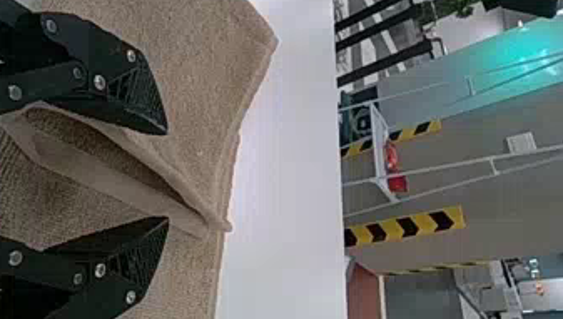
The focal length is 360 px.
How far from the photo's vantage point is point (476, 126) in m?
2.111

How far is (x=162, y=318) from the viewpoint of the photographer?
0.763 ft

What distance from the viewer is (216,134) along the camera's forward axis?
0.317 metres

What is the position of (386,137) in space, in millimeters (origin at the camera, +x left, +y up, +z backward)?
(-655, 134, -2240)

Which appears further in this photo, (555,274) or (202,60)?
(555,274)

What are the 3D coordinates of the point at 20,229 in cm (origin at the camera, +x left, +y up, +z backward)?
(13.3, -3.6, -18.7)

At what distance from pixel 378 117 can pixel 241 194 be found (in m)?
2.025

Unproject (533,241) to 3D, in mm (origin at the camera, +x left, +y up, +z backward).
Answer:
(-1485, -481, -2048)

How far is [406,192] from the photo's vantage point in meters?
2.124

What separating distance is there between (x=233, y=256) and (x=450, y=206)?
1.911 metres

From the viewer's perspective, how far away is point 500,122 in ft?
6.686

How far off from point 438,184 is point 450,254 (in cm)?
58.7

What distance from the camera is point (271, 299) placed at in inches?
13.52

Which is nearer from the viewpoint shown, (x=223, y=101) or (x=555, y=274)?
(x=223, y=101)

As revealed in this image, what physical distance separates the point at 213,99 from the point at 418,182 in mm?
2016

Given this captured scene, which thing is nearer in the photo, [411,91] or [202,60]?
[202,60]

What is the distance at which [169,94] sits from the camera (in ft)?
0.937

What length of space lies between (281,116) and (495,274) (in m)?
8.183

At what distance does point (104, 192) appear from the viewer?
0.744 ft

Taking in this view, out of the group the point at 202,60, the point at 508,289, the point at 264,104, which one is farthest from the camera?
the point at 508,289

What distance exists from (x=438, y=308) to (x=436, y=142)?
3163 millimetres

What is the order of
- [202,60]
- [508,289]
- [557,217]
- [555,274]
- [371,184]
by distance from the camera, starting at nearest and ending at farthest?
[202,60] → [557,217] → [371,184] → [508,289] → [555,274]

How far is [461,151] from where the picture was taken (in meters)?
2.085
